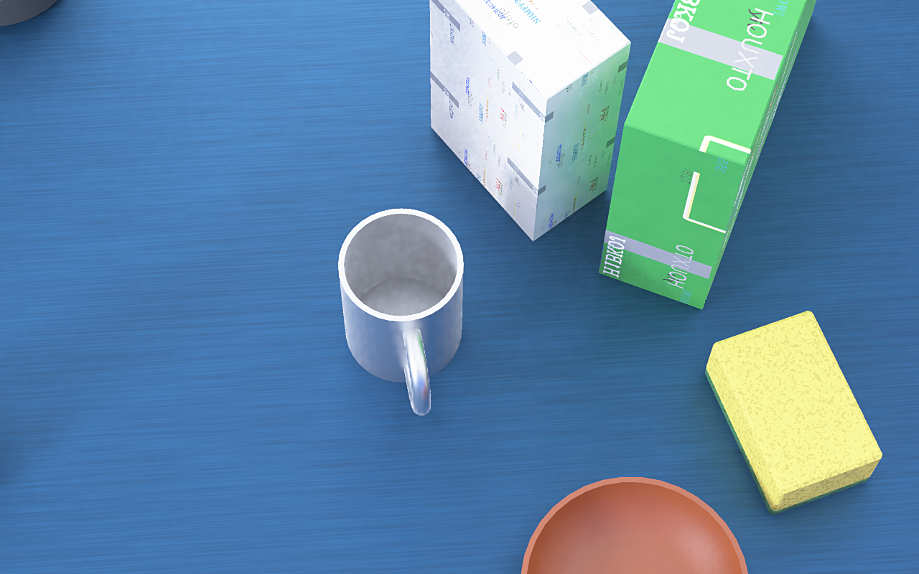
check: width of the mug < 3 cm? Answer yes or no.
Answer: No.
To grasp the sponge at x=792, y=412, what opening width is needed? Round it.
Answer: 7 cm, roughly.
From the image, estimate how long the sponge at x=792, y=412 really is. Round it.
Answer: 10 cm, roughly.
